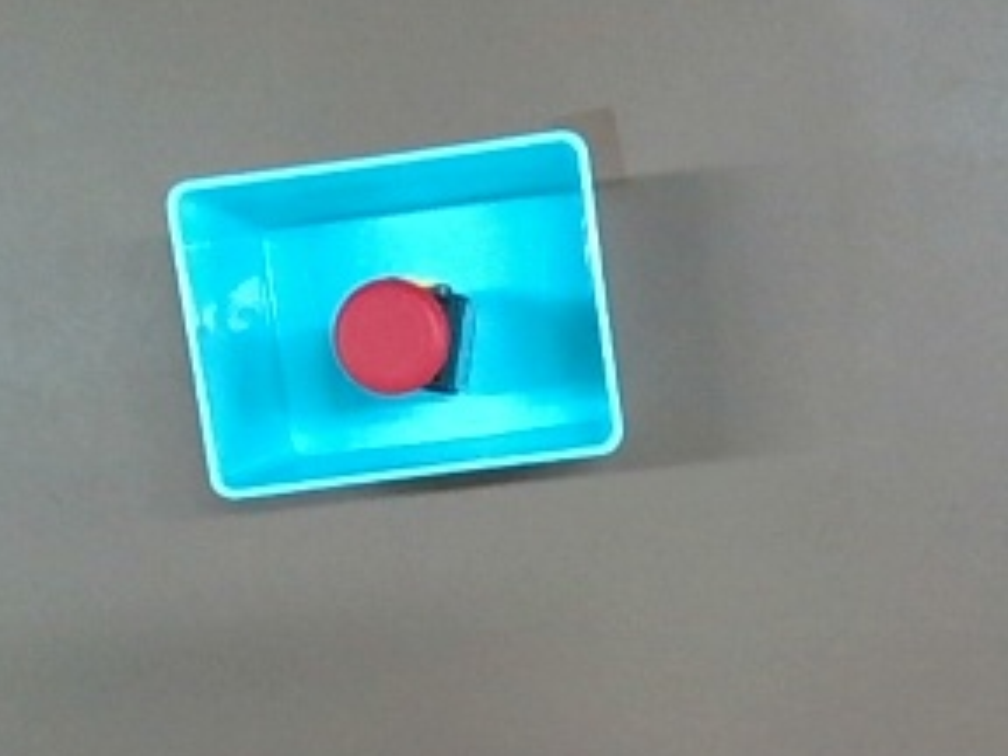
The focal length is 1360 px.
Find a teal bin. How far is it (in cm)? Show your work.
Location: (306, 253)
Edge pixels: (191, 344), (604, 290)
Apparent size = √((604 − 191)² + (344 − 290)²) = 417 px
Real size ≈ 15.4 cm
Depth = focal length × real size ÷ apparent size = 1360 × 15.4 ÷ 417 = 50.2 cm
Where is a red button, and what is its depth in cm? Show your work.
Location: (390, 330)
Edge pixels: (381, 280), (404, 393)
Apparent size = √((404 − 381)² + (393 − 280)²) = 115 px
Real size ≈ 3.8 cm
Depth = focal length × real size ÷ apparent size = 1360 × 3.8 ÷ 115 = 44.9 cm
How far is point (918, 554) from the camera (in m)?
0.531
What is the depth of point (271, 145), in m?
0.521
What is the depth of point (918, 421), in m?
0.525
